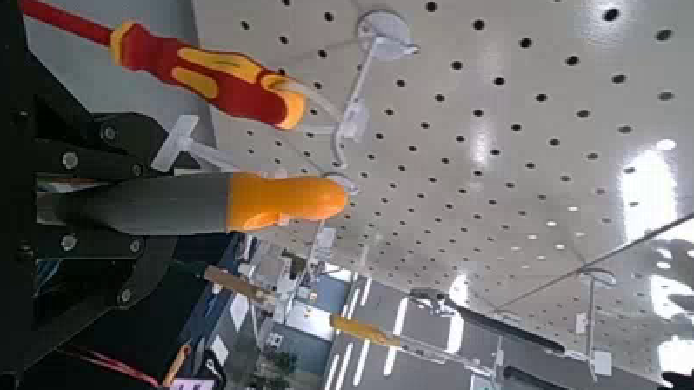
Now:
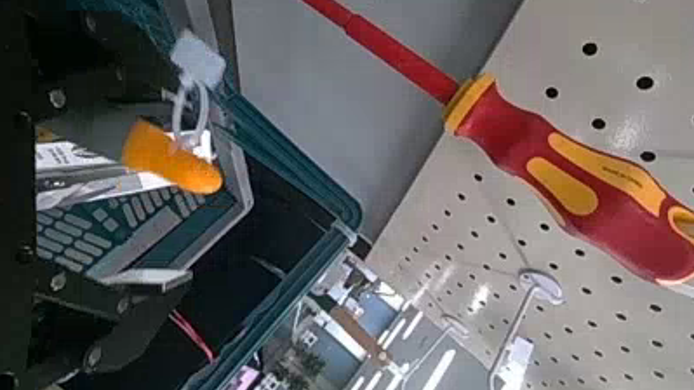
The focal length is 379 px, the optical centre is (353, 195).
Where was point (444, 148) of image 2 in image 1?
hidden
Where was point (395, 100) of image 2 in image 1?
hidden
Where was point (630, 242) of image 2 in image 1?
[248, 106]
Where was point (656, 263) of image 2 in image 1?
[268, 115]
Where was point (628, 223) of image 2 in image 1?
[239, 93]
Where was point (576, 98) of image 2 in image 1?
[260, 24]
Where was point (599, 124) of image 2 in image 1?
[284, 40]
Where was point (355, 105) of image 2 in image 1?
[147, 83]
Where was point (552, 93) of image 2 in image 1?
[245, 25]
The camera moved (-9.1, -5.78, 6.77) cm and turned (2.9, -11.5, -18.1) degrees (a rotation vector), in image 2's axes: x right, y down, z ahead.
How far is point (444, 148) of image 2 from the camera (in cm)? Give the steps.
Match in image 1: hidden, so can't triangulate
Depth by eye ≈ 28.1 cm
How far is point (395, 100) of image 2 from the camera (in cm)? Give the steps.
Match in image 1: hidden, so can't triangulate
Depth by eye ≈ 32.1 cm
